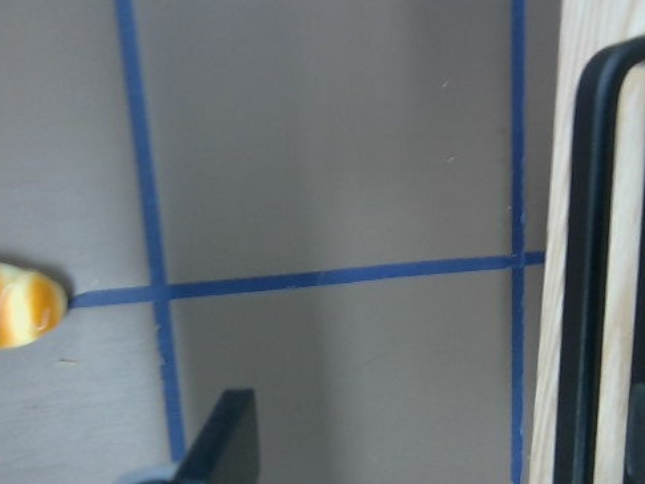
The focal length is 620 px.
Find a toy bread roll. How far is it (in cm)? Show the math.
Pixel: (8, 303)
Edges: (15, 266), (15, 347)
Size in pixels = 347 − 266 = 81 px
Real size ≈ 4.5 cm
Depth = focal length × real size / size in pixels = 620 × 4.5 / 81 = 34.4 cm
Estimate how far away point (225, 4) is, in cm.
36.5
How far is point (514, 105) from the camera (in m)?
0.422
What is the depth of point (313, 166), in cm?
39.5
